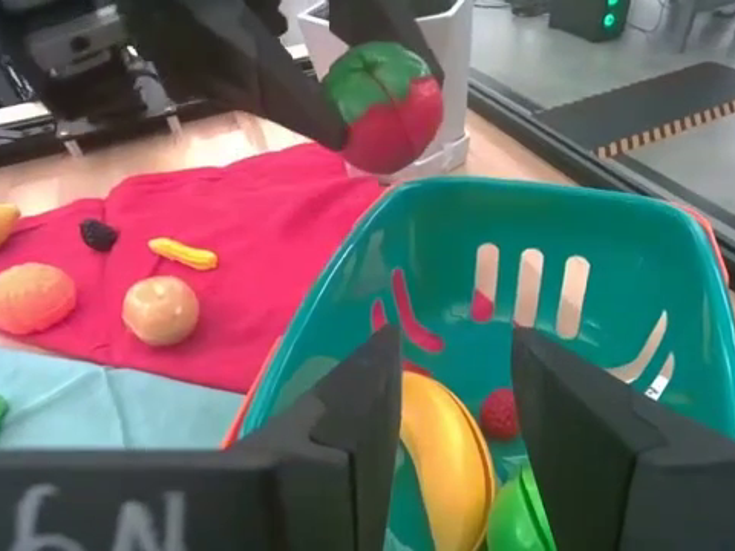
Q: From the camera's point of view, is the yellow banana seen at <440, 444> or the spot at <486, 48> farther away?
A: The spot at <486, 48>.
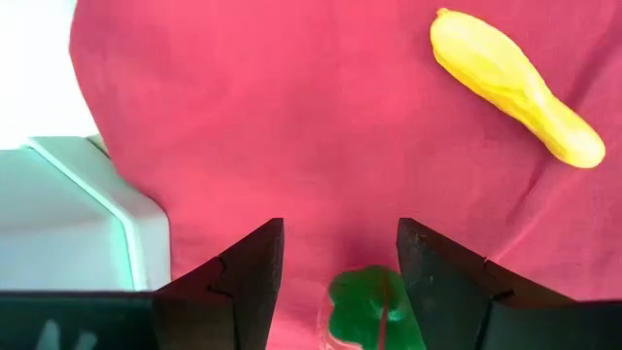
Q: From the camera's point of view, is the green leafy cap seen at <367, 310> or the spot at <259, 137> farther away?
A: The spot at <259, 137>.
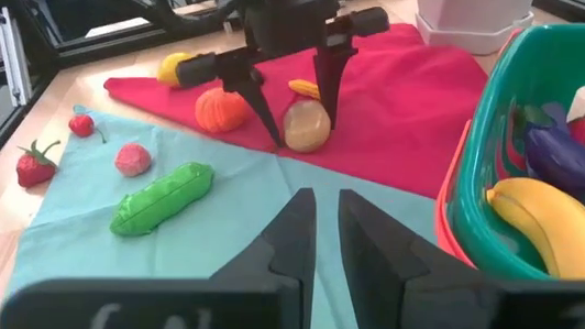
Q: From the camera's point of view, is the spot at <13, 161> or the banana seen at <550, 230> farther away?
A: The spot at <13, 161>.
